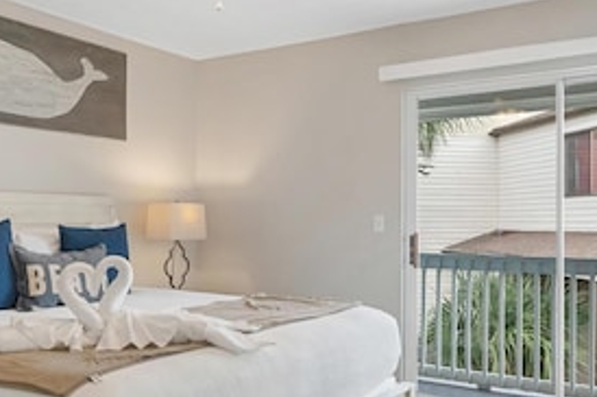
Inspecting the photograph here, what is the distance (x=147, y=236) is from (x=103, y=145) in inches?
28.2

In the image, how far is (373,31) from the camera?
4318mm

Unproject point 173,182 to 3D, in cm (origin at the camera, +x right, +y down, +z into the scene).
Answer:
(-94, -11, 481)

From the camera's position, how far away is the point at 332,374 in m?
2.44

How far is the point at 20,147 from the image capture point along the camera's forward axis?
369cm

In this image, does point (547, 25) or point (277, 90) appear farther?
point (277, 90)

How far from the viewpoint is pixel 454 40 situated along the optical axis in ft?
13.3

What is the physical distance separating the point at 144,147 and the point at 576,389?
3.24 meters

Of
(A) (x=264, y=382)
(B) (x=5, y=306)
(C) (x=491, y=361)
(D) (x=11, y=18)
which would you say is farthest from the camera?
(C) (x=491, y=361)

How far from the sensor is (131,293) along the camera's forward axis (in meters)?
3.71

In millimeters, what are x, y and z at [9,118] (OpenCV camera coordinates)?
(-1639, -445, 3628)

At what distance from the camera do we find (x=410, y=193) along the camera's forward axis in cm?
420

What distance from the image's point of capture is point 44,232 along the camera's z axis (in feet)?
11.5

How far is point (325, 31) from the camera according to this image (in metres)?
4.38

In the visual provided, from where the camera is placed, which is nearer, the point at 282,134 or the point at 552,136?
the point at 552,136

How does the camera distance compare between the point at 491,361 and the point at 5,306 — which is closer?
the point at 5,306

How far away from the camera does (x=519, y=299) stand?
13.9ft

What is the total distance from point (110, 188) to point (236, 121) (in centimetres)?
109

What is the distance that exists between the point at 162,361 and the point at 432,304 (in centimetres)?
305

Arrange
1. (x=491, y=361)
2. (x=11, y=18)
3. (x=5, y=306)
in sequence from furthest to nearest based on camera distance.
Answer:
(x=491, y=361) > (x=11, y=18) > (x=5, y=306)

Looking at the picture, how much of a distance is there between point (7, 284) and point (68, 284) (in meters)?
1.14

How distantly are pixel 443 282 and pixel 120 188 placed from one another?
7.52 ft

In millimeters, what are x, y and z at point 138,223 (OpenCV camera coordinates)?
(-1124, 181, 4486)
